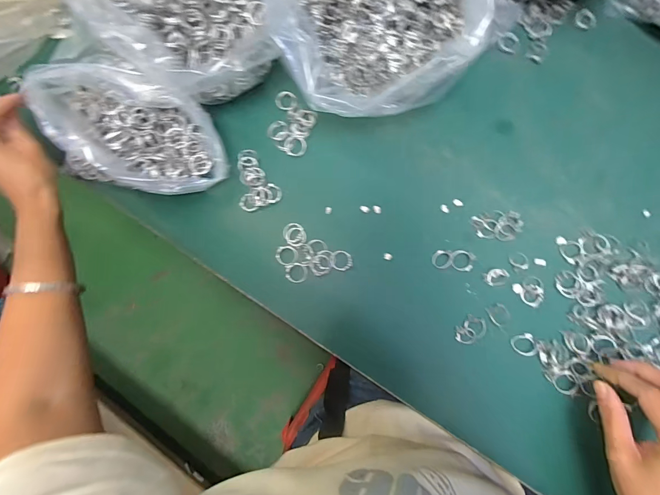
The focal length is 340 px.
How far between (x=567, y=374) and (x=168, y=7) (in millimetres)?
530

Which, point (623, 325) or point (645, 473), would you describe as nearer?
point (645, 473)

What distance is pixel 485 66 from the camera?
38.1cm

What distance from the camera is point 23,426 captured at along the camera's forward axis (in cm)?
26.9

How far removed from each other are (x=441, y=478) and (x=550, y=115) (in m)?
0.378

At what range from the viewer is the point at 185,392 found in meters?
1.065

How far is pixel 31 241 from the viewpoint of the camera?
1.110ft

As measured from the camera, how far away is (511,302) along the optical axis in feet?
1.144

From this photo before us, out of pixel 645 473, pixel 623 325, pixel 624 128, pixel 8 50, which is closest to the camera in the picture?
pixel 645 473

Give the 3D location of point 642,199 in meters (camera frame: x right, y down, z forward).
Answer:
(0.329, -0.050, 0.357)

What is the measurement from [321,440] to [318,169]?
0.317m

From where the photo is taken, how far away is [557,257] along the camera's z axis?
352mm

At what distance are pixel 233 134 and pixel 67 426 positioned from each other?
334 millimetres

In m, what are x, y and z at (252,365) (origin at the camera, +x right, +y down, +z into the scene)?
(-0.250, 0.382, 1.094)

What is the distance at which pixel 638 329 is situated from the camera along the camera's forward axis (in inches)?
13.24

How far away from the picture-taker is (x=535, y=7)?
0.386m

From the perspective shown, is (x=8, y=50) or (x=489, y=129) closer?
(x=489, y=129)

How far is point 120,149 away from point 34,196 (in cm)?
9.4

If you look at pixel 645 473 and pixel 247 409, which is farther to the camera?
pixel 247 409

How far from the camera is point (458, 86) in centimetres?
38.2

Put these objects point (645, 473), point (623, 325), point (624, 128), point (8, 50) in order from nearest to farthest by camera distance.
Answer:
point (645, 473)
point (623, 325)
point (624, 128)
point (8, 50)

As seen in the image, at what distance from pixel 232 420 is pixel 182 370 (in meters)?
0.225

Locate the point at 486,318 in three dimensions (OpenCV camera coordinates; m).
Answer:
(0.160, 0.073, 0.347)
